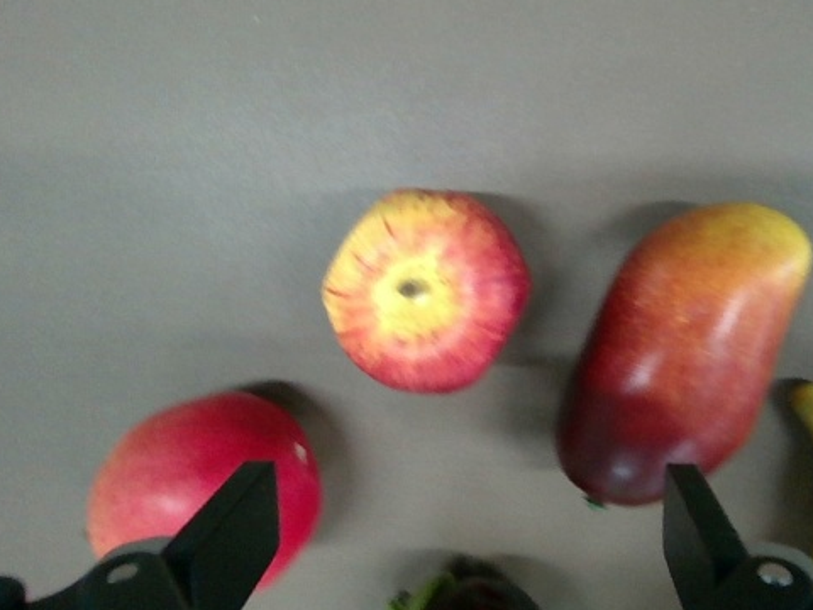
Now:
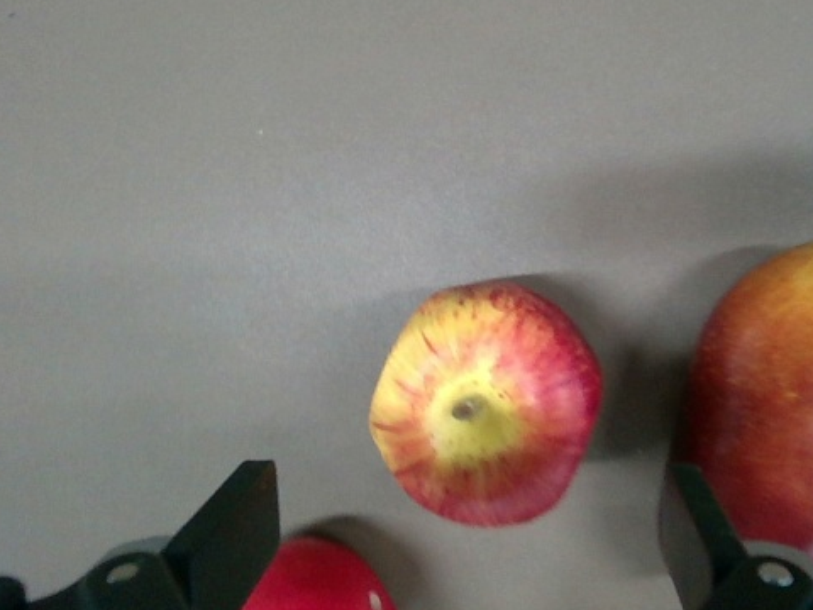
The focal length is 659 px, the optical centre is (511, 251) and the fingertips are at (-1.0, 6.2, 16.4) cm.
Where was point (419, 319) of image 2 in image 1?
[381, 205]
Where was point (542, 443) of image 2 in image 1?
[472, 326]
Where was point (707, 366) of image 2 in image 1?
[619, 290]
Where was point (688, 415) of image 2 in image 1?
[596, 326]
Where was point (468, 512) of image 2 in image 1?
[397, 376]
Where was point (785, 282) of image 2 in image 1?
[696, 229]
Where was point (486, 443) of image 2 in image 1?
[422, 320]
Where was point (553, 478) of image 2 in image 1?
[475, 358]
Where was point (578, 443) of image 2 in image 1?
[502, 331]
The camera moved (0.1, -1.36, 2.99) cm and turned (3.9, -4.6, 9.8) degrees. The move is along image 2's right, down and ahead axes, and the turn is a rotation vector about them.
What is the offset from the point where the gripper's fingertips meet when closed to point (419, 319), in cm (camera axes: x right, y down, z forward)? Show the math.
Same point in image 1: (381, 205)
Lens distortion: small
Without the rotation = (381, 205) rotated by (-3.9, 4.6, -9.8) degrees = (433, 268)
Shift in y = 268 - 319 = -51 px
Pixels from centre = 268 - 251 = 17 px
Depth = (focal length * move down - pixels from centre * move ahead) / shift = (659 * (-1.36) - 17 * 2.99) / (-51) = (-896.24 - 50.83) / (-51) = -947.07 / (-51) = 18.6 cm
Right of the camera = (x - centre x) * depth / focal length = (419 - 511) * 18.6 / 659 = -2.6 cm
Down from the camera = (y - centre y) * depth / focal length = (319 - 251) * 18.6 / 659 = 1.9 cm
Offset = (right, down, depth) - fingertips = (-2.6, 1.9, 18.6) - (-1.0, 6.2, 16.4) = (-1.6, -4.3, 2.2) cm
Between the fingers? no
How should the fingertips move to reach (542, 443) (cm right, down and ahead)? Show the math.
Same point in image 1: (472, 326)
Lens distortion: small
Without the rotation = (472, 326) rotated by (-3.9, 4.6, -9.8) degrees = (542, 373)
Shift in y = 373 - 443 = -70 px
Pixels from centre = 373 - 251 = 122 px
Depth = (focal length * move down - pixels from centre * move ahead) / shift = (659 * (-1.36) - 122 * 2.99) / (-70) = (-896.24 - 364.78) / (-70) = -1261.02 / (-70) = 18.0 cm
Right of the camera = (x - centre x) * depth / focal length = (542 - 511) * 18.0 / 659 = 0.8 cm
Down from the camera = (y - centre y) * depth / focal length = (443 - 251) * 18.0 / 659 = 5.2 cm
Offset = (right, down, depth) - fingertips = (0.8, 5.2, 18.0) - (-1.0, 6.2, 16.4) = (1.8, -1.0, 1.6) cm
Between the fingers? no
